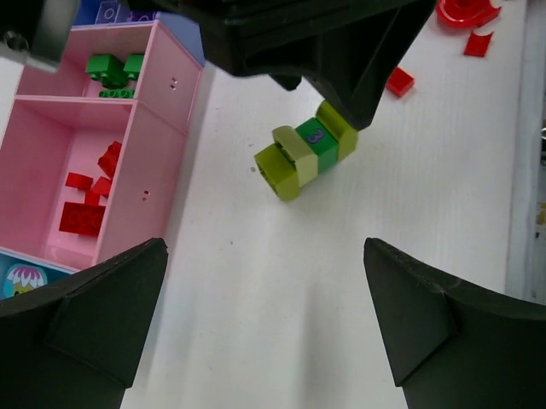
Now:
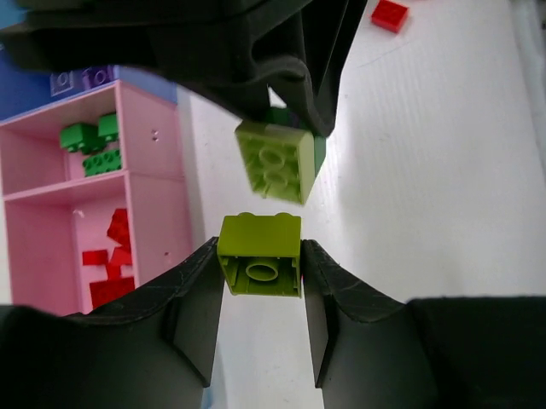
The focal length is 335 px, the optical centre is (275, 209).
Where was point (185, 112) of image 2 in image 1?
[208, 76]
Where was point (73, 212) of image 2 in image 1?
[75, 135]
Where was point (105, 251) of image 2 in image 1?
[91, 179]
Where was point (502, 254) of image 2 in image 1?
hidden
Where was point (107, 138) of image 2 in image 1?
[130, 75]
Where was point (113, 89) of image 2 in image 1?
[149, 28]
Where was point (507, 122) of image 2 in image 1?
[490, 164]
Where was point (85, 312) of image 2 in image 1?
[52, 228]
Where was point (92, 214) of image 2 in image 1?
[91, 141]
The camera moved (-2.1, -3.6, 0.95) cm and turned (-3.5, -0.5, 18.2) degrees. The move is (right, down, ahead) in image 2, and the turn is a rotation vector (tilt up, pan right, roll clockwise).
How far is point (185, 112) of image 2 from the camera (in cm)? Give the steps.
In image 1: (208, 76)
Lens distortion: small
Without the rotation = (208, 76) rotated by (3.5, 0.5, -18.2) degrees = (167, 80)
Parallax in y = 80 − 112 = -32 px
Pixels from centre = 80 − 209 = -129 px
Depth = (focal length × move down − pixels from centre × move ahead) ÷ parallax = (335 × (-3.6) − (-129) × 0.95) ÷ (-32) = (-1206 − (-122.55)) ÷ (-32) = -1083.45 ÷ (-32) = 33.9 cm
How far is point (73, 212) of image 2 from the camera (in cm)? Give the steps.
In image 1: (75, 135)
Lens distortion: small
Without the rotation = (75, 135) rotated by (3.5, 0.5, -18.2) degrees = (61, 181)
Parallax in y = 181 − 212 = -31 px
Pixels from centre = 181 − 209 = -28 px
Depth = (focal length × move down − pixels from centre × move ahead) ÷ parallax = (335 × (-3.6) − (-28) × 0.95) ÷ (-31) = (-1206 − (-26.6)) ÷ (-31) = -1179.4 ÷ (-31) = 38.0 cm
